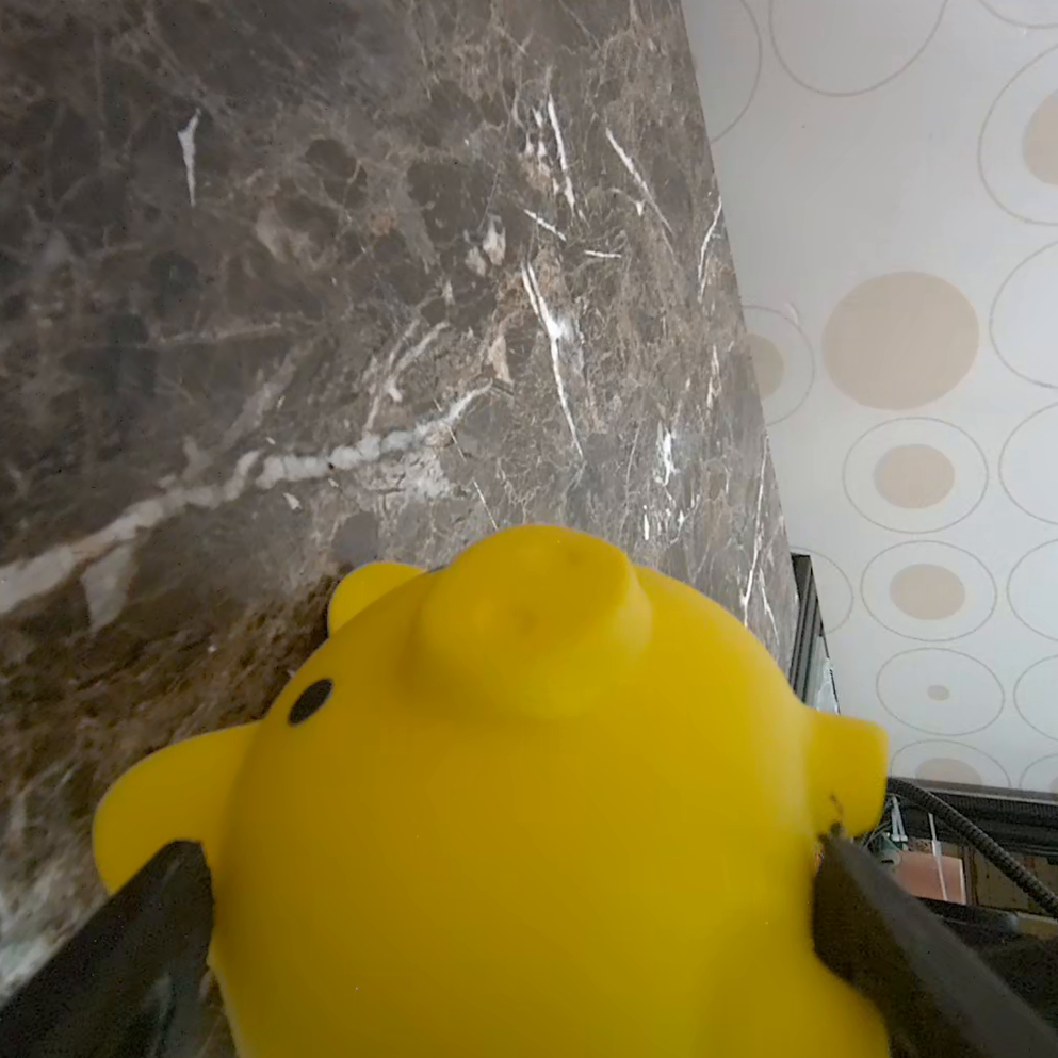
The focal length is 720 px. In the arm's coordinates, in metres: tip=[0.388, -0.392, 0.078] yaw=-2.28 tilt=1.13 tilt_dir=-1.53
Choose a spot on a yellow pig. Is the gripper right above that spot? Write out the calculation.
Yellow pig: pixel (548, 810)
Spot straight below the gripper: (508, 878)
Error right in the image ≈ -0.012 m (as if seen from straight overhead; perspective puts the point's pixel right of the landing spot)
Error up in the image ≈ 0.011 m
Image right, in the arm's axes = (cos(yaw), sin(yaw)) = (cos(-2.28), sin(-2.28)) = (-0.651, -0.759)
Image up, in the arm's axes = (-sin(yaw), cos(yaw)) = (0.759, -0.651)
Move = error right * image right + error up * image up = -0.012 * (-0.651, -0.759) + 0.011 * (0.759, -0.651) = (0.016, 0.002) m
Target = tip + move = (0.388, -0.392) + (0.016, 0.002) = (0.404, -0.390) m
Distance to move = sqrt(0.016^2 + 0.002^2) = 0.016 m
Lined up (within 0.02 m)? 0.016 < 0.02, so yes
